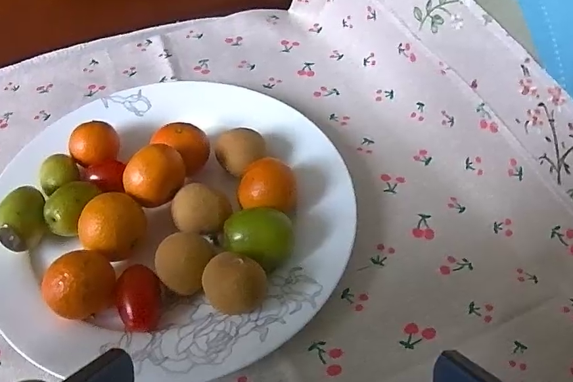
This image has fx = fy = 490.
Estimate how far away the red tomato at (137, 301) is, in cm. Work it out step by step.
Real size ≈ 3.0 cm
Opposite edges: (137, 264), (137, 331)
Size in the image = 331 - 264 = 67 px
Distance from the camera = focal length × real size / size in the image = 490 × 3.0 / 67 = 21.9 cm
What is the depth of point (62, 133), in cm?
28.0
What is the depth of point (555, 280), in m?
0.23
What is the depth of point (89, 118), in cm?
28.8
